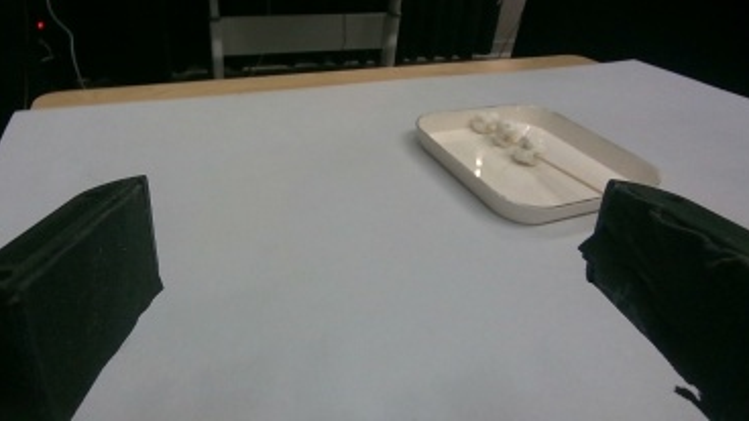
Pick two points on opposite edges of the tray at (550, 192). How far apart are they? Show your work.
True span ≈ 16.3 cm
Edges: (444, 164), (652, 164)
Span in the image = 652 - 444 = 208 px
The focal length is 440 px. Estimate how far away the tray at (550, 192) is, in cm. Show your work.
Depth = focal length · true span / span in the image = 440 · 16.3 / 208 = 34.5 cm
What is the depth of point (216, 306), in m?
0.223
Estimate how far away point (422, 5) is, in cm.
235.6
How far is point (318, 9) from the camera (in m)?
1.944
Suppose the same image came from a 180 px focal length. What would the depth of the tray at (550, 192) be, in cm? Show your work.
Depth = focal length · true span / span in the image = 180 · 16.3 / 208 = 14.1 cm
